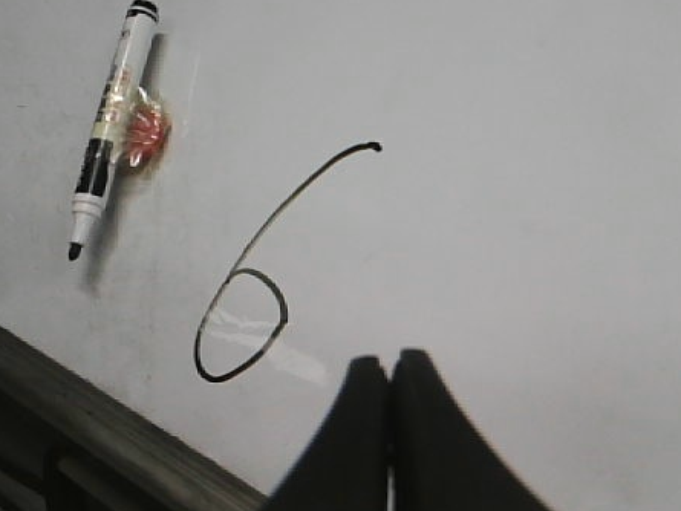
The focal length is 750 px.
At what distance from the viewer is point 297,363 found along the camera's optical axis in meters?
0.31

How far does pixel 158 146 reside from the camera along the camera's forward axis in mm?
385

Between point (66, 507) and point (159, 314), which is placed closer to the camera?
point (159, 314)

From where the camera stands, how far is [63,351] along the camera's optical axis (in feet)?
1.23

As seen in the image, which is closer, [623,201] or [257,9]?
[623,201]

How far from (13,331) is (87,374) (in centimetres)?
6.1

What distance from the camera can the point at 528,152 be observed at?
11.24 inches

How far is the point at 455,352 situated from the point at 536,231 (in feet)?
0.18

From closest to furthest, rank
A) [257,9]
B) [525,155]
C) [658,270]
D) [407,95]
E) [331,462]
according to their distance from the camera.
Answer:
[331,462], [658,270], [525,155], [407,95], [257,9]

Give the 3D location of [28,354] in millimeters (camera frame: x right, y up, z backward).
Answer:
(-152, -48, -385)

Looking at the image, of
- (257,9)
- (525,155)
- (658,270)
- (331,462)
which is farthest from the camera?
(257,9)

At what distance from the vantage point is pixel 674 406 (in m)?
0.24

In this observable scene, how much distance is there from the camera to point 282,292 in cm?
32.3

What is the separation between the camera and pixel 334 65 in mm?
347

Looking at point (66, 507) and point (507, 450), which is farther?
point (66, 507)

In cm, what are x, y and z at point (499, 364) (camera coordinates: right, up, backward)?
(5.7, -3.9, -26.9)

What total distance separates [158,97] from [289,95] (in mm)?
85

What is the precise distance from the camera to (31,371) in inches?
14.87

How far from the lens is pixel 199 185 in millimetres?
366

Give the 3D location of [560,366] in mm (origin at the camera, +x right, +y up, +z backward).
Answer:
(76, -38, -259)

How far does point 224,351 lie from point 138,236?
8.4 cm

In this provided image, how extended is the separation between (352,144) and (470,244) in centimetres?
7.5
